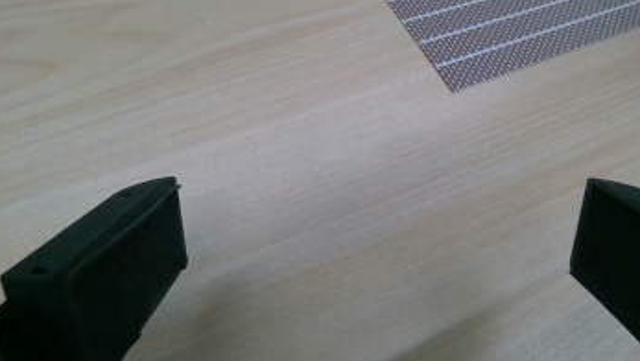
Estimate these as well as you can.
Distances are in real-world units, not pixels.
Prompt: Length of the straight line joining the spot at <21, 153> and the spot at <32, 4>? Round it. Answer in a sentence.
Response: The estimated distance from the spot at <32, 4> to the spot at <21, 153> is 7cm.

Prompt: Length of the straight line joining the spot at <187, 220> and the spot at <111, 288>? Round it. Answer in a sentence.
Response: The estimated distance from the spot at <111, 288> to the spot at <187, 220> is 5cm.

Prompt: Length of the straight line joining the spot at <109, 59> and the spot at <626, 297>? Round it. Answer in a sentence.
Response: The estimated distance from the spot at <626, 297> to the spot at <109, 59> is 17cm.

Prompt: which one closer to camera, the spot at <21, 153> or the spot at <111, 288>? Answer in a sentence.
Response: Out of the spot at <21, 153> and the spot at <111, 288>, closest to the camera is the spot at <111, 288>.

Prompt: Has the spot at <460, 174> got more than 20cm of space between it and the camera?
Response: no

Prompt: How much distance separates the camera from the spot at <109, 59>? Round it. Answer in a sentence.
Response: The distance from the camera to the spot at <109, 59> is 15cm.

